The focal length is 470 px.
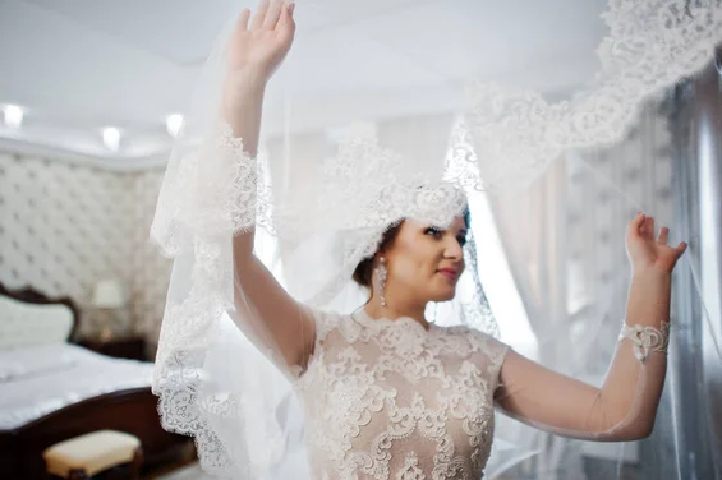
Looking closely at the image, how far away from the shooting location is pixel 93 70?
180 centimetres

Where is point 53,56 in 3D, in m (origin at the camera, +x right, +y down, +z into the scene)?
(-1.12, -0.67, 1.70)

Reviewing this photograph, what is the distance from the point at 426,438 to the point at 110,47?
1.64 metres

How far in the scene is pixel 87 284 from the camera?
12.2 ft

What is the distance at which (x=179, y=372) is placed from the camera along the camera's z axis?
785mm

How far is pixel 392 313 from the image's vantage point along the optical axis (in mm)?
1010

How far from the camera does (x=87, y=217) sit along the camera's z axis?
3.54 m

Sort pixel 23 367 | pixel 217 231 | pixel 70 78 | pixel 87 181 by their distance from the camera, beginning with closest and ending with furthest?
1. pixel 217 231
2. pixel 70 78
3. pixel 23 367
4. pixel 87 181

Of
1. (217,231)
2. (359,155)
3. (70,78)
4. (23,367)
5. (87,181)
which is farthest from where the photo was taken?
(87,181)

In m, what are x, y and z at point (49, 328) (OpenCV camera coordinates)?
(-2.16, 0.62, 3.23)

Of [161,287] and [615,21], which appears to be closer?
[615,21]

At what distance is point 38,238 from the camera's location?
303cm

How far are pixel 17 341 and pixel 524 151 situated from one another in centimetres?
326

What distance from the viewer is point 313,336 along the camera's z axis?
0.96m

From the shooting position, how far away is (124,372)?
309 centimetres

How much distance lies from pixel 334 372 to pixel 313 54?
0.64m

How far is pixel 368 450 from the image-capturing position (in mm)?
838

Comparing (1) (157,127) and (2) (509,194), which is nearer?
(2) (509,194)

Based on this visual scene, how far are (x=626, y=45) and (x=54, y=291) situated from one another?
376 centimetres

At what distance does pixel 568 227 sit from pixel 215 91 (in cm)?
70

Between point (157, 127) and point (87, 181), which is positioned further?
point (87, 181)

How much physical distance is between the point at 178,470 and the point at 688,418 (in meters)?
3.10

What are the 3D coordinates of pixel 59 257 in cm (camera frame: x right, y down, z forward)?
(-215, 12, 333)
